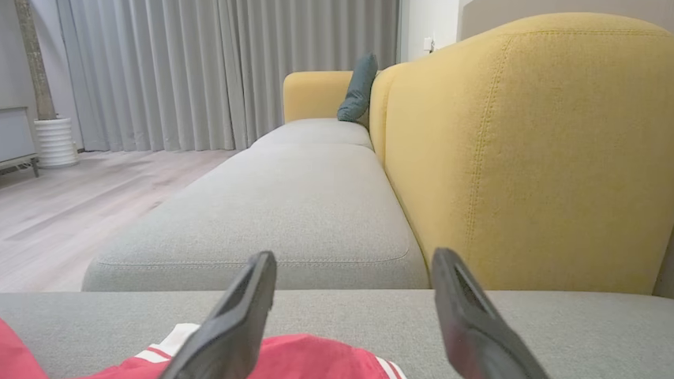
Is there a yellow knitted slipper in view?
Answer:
no
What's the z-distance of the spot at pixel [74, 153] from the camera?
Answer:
The photo places the spot at pixel [74, 153] at a depth of 3.26 m.
